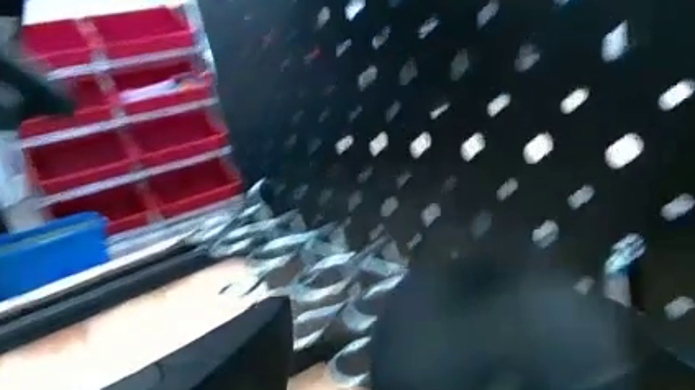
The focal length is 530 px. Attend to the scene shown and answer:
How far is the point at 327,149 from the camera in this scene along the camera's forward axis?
9.57 inches

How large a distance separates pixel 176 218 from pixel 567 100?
3.513 meters

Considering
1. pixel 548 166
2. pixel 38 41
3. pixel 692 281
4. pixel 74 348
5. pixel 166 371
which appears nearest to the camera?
pixel 166 371

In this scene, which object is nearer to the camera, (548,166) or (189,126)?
(548,166)

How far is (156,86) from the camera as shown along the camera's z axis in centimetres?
343.7

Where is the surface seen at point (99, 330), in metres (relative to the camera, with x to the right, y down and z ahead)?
(-0.235, 0.130, 0.516)

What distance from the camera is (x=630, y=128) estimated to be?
120 millimetres

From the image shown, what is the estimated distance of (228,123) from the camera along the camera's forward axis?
0.333 metres

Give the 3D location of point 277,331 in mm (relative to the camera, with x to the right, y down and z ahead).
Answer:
(-12, 24, 93)

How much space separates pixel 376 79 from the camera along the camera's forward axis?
198mm

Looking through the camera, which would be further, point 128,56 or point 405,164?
point 128,56

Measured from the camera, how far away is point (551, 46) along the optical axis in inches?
5.22

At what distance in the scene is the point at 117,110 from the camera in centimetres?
329.5

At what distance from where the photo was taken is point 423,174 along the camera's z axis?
18.9 cm

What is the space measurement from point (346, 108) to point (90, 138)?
11.030 ft

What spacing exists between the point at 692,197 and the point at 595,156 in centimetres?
2.5

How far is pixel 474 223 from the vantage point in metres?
0.174

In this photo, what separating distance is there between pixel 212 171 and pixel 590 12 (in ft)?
11.761

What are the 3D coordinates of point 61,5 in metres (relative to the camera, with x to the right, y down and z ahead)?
(-1.649, -1.092, 3.261)

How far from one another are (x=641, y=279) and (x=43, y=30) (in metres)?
3.651

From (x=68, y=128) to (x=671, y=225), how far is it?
348.8 centimetres

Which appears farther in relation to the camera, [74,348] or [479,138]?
[74,348]

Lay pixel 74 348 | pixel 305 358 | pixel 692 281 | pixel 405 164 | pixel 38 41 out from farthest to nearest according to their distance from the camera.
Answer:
pixel 38 41, pixel 74 348, pixel 305 358, pixel 405 164, pixel 692 281
